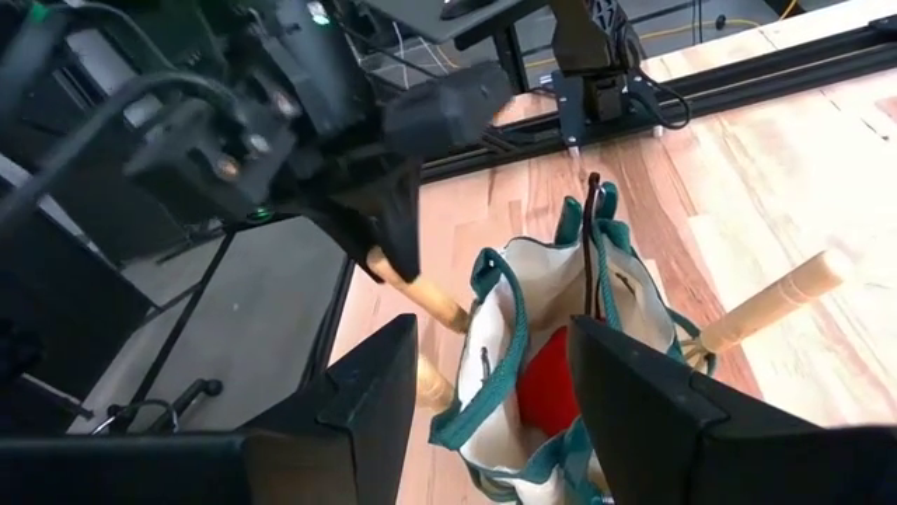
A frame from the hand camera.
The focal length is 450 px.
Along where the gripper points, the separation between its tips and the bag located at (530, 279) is 0.217 m.
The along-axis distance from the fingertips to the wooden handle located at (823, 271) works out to 0.096 m.
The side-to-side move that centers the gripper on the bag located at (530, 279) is 0.044 m right.
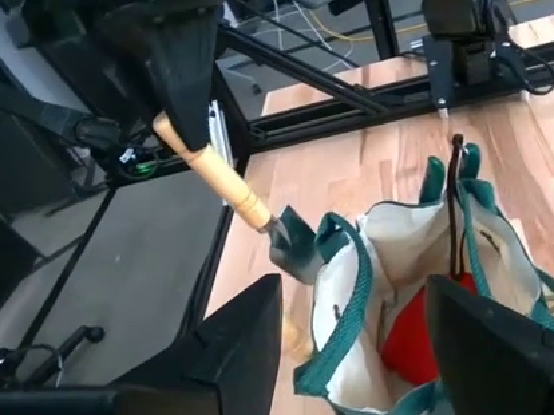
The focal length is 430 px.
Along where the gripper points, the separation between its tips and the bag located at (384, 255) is 0.233 m.
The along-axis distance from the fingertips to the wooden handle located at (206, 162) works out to 0.145 m.
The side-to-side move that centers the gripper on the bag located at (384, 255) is 0.043 m right.
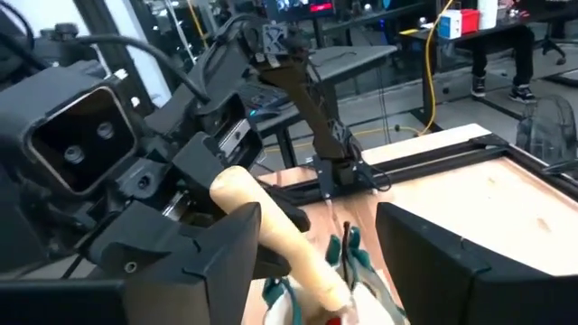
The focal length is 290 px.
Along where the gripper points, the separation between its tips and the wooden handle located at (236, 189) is 0.033 m.
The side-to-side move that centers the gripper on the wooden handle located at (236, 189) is 0.039 m left.
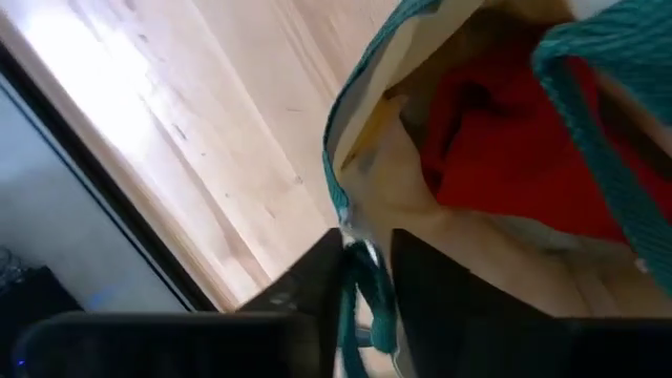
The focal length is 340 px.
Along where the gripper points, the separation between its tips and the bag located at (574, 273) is 0.089 m.
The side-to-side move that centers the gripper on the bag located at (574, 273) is 0.142 m right.
